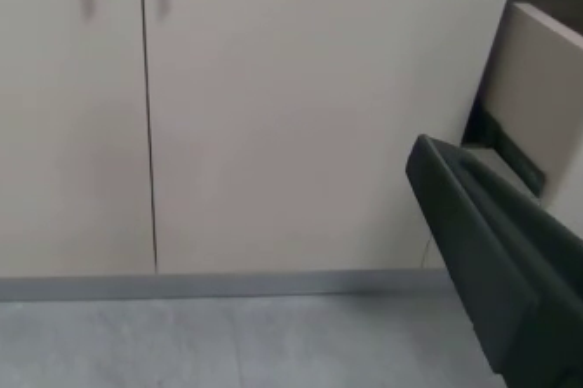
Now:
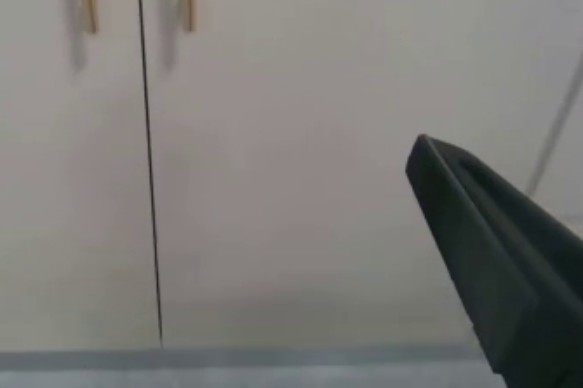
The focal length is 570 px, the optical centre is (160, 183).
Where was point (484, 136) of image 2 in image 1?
[426, 76]
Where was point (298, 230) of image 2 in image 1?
[273, 161]
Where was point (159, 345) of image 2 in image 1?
[154, 269]
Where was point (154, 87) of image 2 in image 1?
[151, 30]
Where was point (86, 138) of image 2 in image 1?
[94, 74]
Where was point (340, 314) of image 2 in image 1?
[311, 241]
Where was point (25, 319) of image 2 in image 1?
[37, 244]
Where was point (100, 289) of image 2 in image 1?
[103, 216]
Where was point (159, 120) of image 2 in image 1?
[155, 59]
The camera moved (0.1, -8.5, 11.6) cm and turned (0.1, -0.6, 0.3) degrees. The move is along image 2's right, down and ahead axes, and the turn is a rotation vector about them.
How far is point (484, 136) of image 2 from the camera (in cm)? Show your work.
Match in image 1: (426, 76)
Lens distortion: small
Corrected for the turn = (426, 76) rotated by (-0.1, 0.6, -0.3) degrees = (433, 75)
Shift in y = 75 − 136 = -61 px
Pixels from centre = 75 − 183 = -108 px
Depth = (focal length × move down − pixels from centre × move ahead) / shift = (570 × (-8.5) − (-108) × 11.6) / (-61) = (-4845 − (-1252.8)) / (-61) = -3592.2 / (-61) = 58.9 cm
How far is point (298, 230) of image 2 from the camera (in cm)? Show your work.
Match in image 1: (273, 161)
Lens distortion: small
Corrected for the turn = (273, 161) rotated by (-0.1, 0.6, -0.3) degrees = (279, 161)
Shift in y = 161 − 230 = -69 px
Pixels from centre = 161 − 183 = -22 px
Depth = (focal length × move down − pixels from centre × move ahead) / shift = (570 × (-8.5) − (-22) × 11.6) / (-69) = (-4845 − (-255.2)) / (-69) = -4589.8 / (-69) = 66.5 cm
